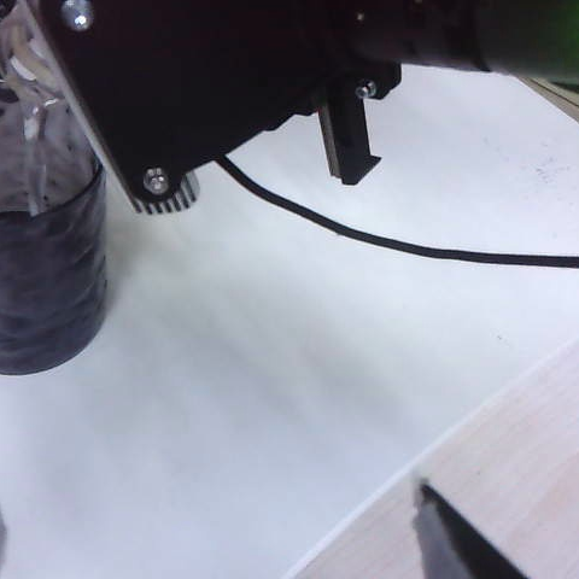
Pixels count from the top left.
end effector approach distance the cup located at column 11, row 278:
0.102 m
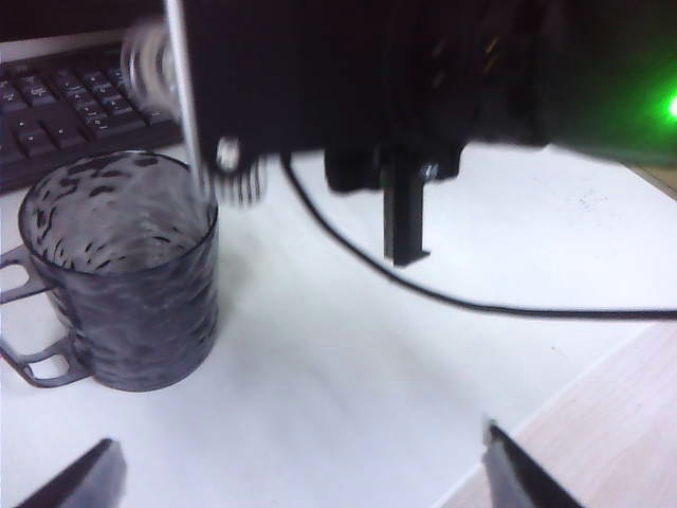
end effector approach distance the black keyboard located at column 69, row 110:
0.287 m
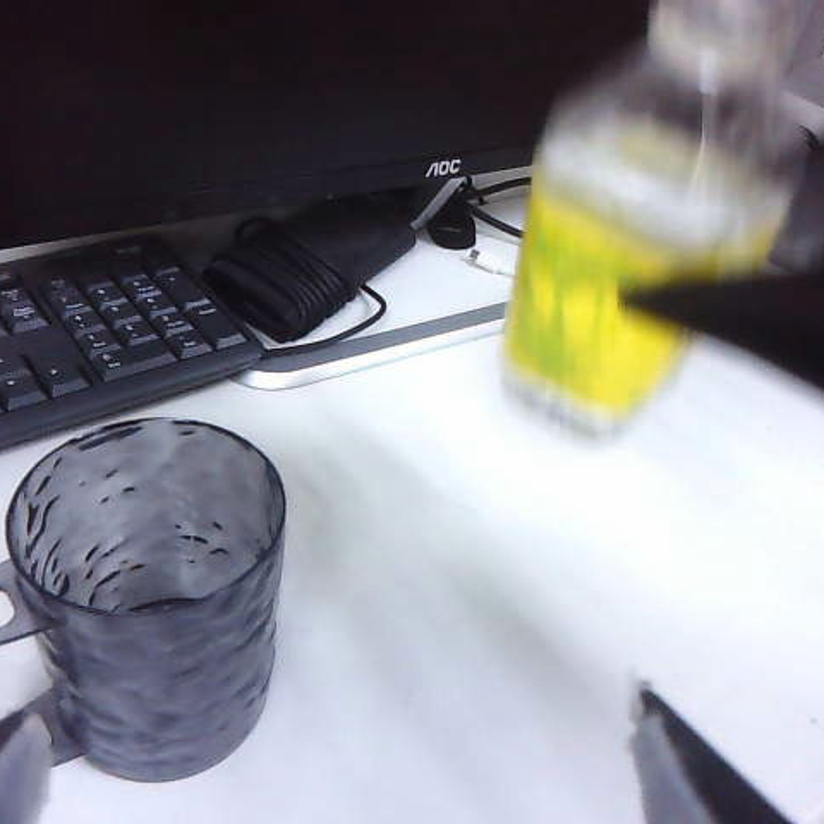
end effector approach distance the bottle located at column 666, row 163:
0.141 m
